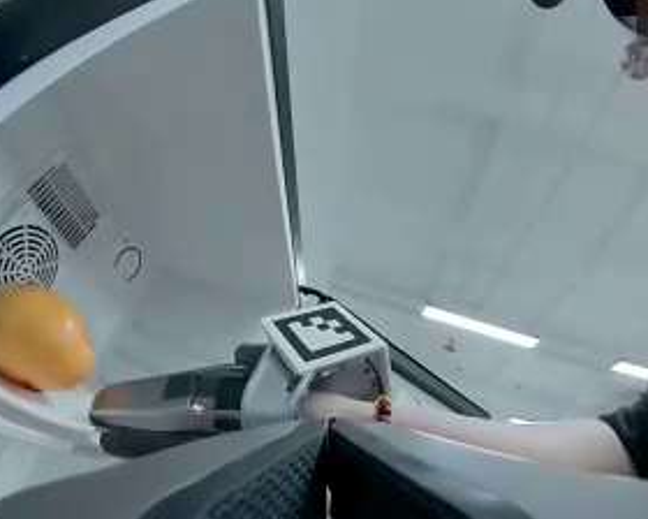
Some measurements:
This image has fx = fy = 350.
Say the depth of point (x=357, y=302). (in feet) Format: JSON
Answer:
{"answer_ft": 16.6}
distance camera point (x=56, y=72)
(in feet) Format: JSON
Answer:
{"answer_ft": 0.3}
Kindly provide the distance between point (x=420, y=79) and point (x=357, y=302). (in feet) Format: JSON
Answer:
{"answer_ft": 10.7}
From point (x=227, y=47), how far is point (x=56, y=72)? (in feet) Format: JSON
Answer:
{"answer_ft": 0.4}
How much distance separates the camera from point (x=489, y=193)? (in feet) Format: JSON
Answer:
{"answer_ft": 10.2}
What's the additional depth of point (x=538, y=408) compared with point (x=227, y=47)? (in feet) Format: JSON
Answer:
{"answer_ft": 18.0}
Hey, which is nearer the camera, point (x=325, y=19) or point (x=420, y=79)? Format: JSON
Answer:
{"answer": "point (x=325, y=19)"}
